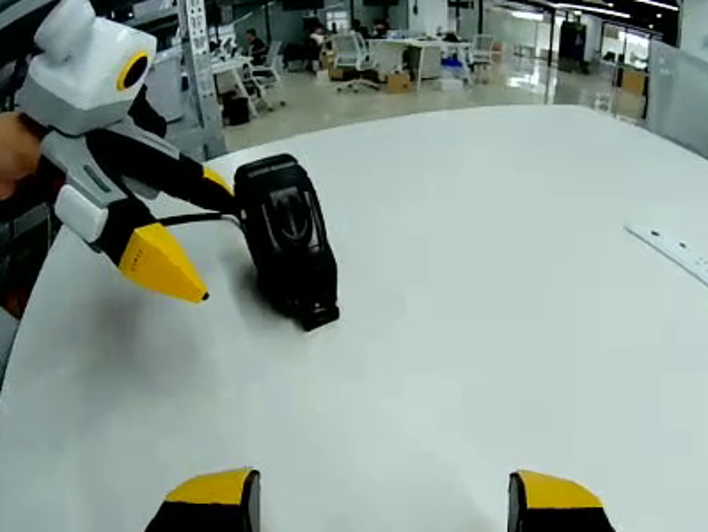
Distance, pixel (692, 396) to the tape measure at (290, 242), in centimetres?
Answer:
26.4
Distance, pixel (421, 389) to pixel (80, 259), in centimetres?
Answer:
37.9
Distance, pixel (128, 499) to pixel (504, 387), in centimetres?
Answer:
20.6
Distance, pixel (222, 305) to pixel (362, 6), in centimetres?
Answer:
645.3
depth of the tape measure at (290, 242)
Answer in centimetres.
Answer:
21.4
